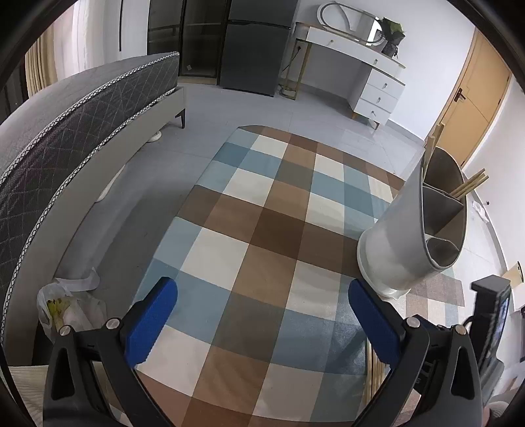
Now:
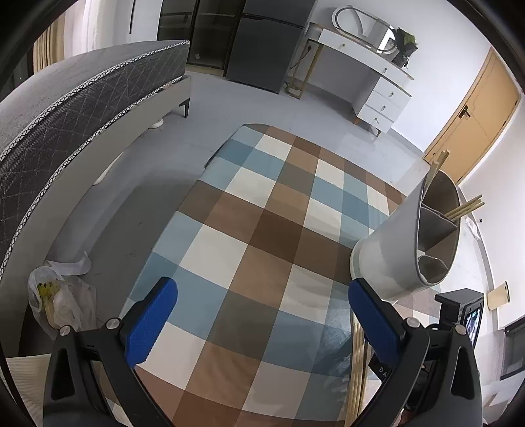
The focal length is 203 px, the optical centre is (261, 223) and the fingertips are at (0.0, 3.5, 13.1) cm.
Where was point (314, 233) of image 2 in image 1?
[317, 227]
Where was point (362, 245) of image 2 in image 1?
[367, 236]
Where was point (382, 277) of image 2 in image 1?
[390, 265]
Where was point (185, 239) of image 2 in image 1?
[185, 243]
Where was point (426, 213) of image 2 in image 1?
[429, 193]
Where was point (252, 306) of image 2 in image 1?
[257, 307]
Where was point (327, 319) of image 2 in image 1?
[337, 315]
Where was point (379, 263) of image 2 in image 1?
[386, 252]
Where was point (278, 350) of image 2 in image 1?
[287, 351]
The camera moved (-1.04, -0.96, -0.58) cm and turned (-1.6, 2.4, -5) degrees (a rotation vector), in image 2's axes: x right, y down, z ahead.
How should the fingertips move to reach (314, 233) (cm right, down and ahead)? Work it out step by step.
In image 1: (317, 227)
Lens distortion: small
With the camera's turn undone = (317, 227) rotated by (1.6, -2.4, 5) degrees = (308, 226)
Disparity in y = 226 - 233 = -7 px, too small to triangulate
Depth by eye: about 28.7 cm
Right of the camera = (x - centre x) * depth / focal length = (314 - 261) * 28.7 / 203 = 7.5 cm
Down from the camera = (y - centre y) * depth / focal length = (233 - 223) * 28.7 / 203 = 1.4 cm
From the fingertips = (right, down, depth) - fingertips = (7.5, 1.4, 28.7) - (0.0, 3.5, 13.1) = (7.5, -2.1, 15.6) cm
If I closed now, would that point be between the fingertips? no
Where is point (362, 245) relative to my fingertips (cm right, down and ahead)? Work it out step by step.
In image 1: (367, 236)
Lens distortion: too large to triangulate
Depth by eye: about 25.7 cm
Right of the camera: about 14.0 cm
Down from the camera: about 3.0 cm
From the fingertips = (right, down, depth) - fingertips = (14.0, 3.0, 25.7) - (0.0, 3.5, 13.1) = (14.0, -0.5, 12.6) cm
If I closed now, would that point be between the fingertips? no
